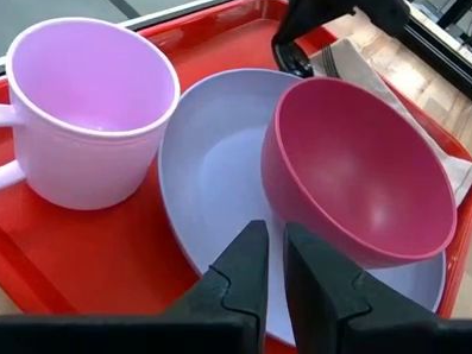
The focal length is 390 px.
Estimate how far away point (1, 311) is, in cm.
20.8
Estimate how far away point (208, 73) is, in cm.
38.6
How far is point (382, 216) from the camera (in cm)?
31.4
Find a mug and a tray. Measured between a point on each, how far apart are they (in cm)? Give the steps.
Mug: at (94, 86), depth ≈ 25.2 cm
Tray: at (76, 261), depth ≈ 23.6 cm
Offset in the image plane ≈ 11.2 cm
Depth offset = 25.2 - 23.6 = 1.6 cm
Straight-line distance = sqrt(offset in the image plane^2 + depth offset^2) = sqrt(11.2^2 + 1.6^2) = 11.3 cm
